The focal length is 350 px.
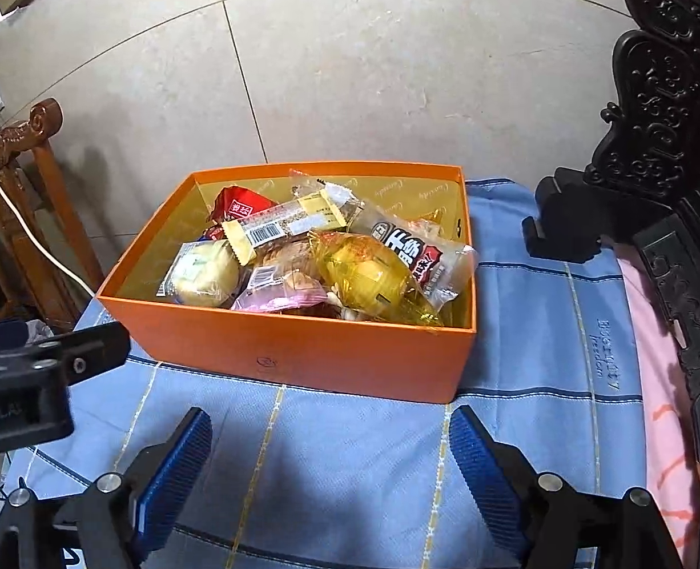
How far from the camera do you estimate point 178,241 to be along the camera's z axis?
1.295 feet

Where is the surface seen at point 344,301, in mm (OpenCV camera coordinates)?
(-4, 12, 246)

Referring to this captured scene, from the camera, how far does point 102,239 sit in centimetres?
70.8

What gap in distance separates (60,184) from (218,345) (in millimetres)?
427

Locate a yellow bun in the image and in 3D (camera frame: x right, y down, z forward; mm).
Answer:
(363, 270), at (9, -9, 228)

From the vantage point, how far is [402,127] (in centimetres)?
42.1

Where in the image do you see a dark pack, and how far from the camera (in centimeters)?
(410, 255), 25.5 centimeters

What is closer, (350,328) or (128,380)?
(350,328)

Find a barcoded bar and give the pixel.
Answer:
(284, 225)

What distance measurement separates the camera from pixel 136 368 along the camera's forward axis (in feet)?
1.161

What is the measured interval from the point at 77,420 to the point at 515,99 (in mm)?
663

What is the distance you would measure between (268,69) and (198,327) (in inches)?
13.21

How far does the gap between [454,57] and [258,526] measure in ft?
1.691

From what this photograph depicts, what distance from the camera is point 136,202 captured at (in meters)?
0.601

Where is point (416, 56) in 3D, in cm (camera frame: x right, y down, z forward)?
(8.0, -26.8, 34.6)

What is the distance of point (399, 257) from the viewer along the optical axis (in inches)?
10.23

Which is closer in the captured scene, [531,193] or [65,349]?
[65,349]

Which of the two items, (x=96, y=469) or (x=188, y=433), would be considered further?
(x=96, y=469)

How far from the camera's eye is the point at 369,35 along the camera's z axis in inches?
13.22

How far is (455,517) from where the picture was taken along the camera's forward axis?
8.97 inches
